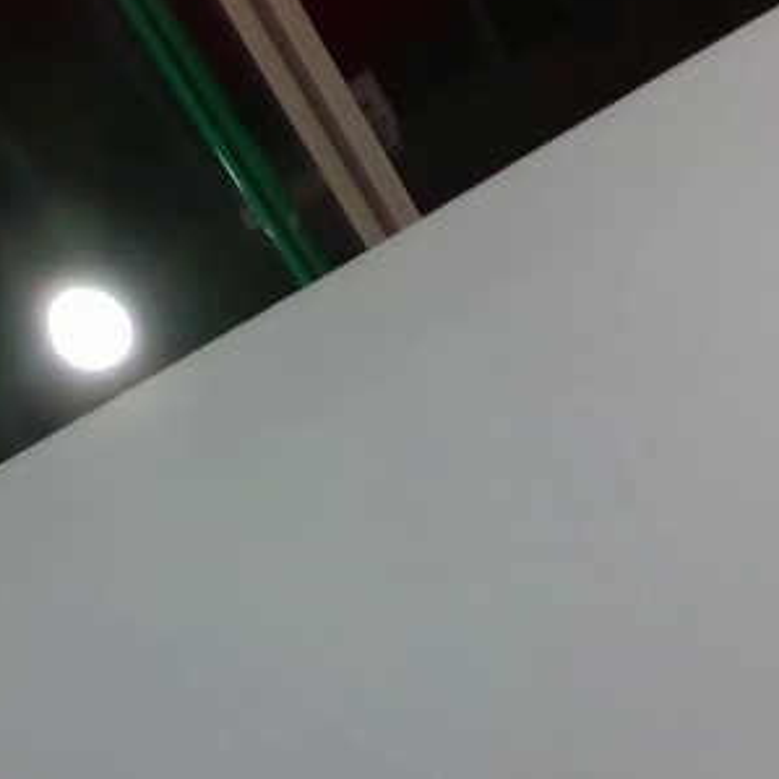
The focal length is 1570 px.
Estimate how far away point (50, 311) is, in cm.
381.7
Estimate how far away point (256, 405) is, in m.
1.160
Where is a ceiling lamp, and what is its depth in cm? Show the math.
Location: (89, 324)
Endpoints: (47, 308), (128, 348)
Apparent size = √((128 - 47)² + (348 - 308)²) = 90 px
Real size ≈ 22.0 cm
Depth = focal length · real size / apparent size = 1570 · 22.0 / 90 = 383.8 cm
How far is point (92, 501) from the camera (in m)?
1.173
